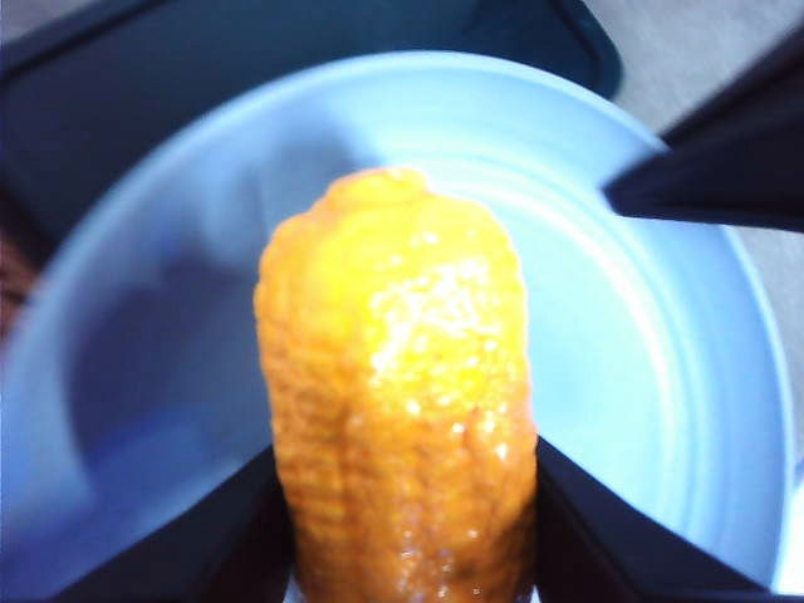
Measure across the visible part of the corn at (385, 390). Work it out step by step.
Real span ~ 4.2 cm
Edge pixels: (270, 399), (528, 379)
Apparent span = sqrt((528 - 270)**2 + (399 - 379)**2) = 259 px
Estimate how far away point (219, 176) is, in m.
0.162
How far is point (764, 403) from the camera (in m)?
0.186
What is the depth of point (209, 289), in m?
0.175
